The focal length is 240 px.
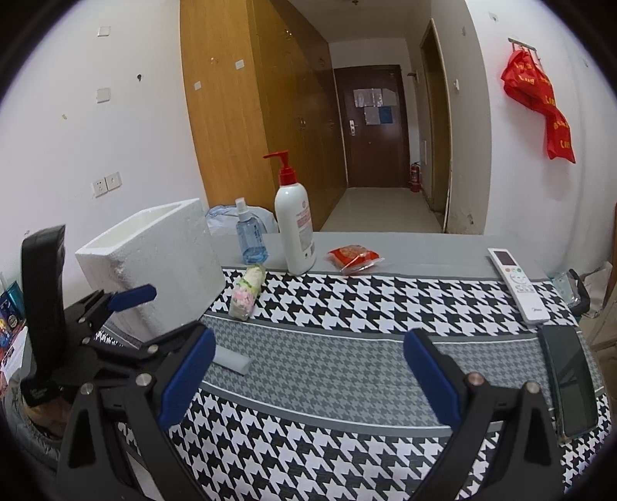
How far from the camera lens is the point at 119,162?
0.89m

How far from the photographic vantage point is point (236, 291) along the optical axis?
309 millimetres

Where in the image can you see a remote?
(519, 285)

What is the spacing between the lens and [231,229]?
1.31 metres

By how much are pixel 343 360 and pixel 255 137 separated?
55.47 inches

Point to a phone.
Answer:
(571, 389)

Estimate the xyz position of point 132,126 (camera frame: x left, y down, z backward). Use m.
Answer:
(1.012, -0.778, -0.905)

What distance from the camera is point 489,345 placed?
8.00 inches

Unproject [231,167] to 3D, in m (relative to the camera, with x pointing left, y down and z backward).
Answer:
(0.514, -0.632, -1.438)

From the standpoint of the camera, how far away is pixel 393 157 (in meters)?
3.28

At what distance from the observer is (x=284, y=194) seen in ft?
1.10

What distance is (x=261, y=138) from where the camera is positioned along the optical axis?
1278mm

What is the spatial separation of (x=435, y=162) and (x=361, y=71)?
1.97 meters

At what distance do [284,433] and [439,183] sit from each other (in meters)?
2.79

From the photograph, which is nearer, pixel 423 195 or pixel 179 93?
pixel 179 93

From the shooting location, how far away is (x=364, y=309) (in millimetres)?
302

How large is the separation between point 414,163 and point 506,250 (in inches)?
135.47

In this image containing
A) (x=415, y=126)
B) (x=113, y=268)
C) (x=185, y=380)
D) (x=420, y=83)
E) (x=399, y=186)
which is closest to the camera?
(x=185, y=380)

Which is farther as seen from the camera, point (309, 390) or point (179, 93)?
point (179, 93)
